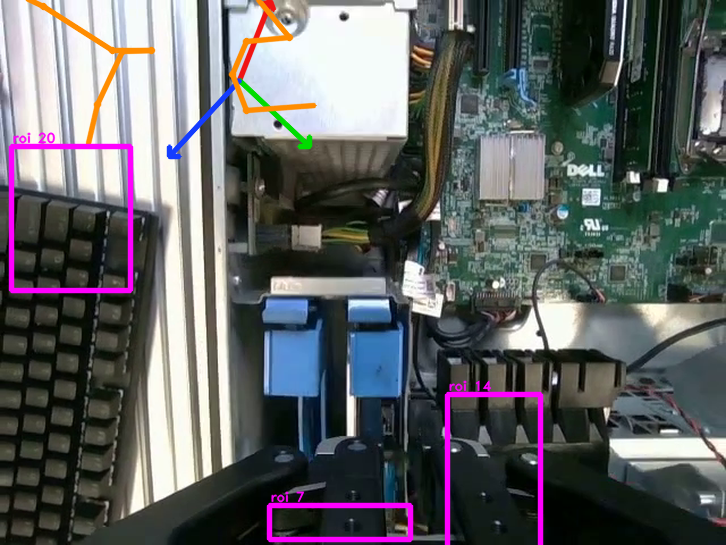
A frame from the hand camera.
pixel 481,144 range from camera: 298 millimeters
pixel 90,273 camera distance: 296 millimeters
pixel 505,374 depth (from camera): 245 millimeters
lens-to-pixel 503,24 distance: 297 millimeters
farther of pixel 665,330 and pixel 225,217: pixel 665,330
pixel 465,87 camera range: 301 millimeters
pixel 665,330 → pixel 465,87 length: 234 millimeters
